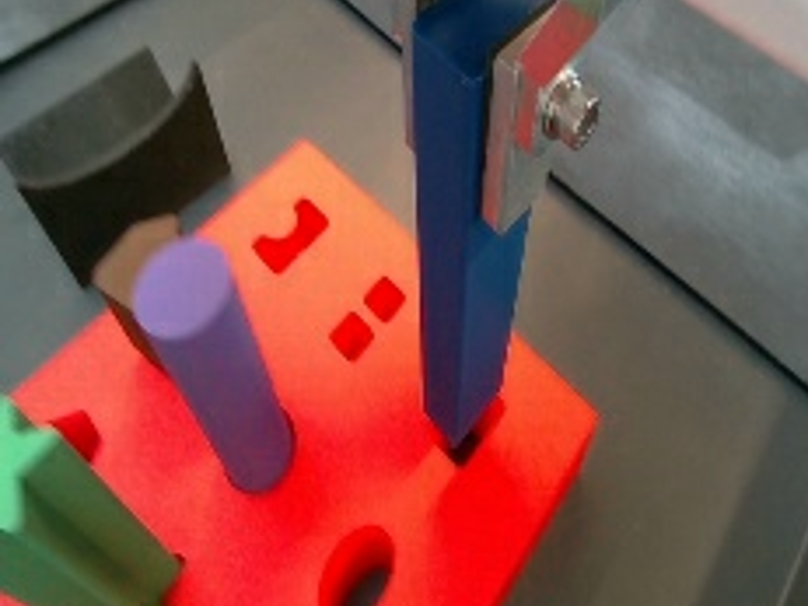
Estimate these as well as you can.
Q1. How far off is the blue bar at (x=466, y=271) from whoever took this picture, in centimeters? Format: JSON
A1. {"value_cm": 15.8}

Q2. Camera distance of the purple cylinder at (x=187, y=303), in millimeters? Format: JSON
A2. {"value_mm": 182}

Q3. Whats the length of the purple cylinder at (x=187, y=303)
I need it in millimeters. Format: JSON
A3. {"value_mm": 99}

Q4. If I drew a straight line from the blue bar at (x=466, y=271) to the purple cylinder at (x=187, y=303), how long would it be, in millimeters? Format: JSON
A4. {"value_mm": 95}

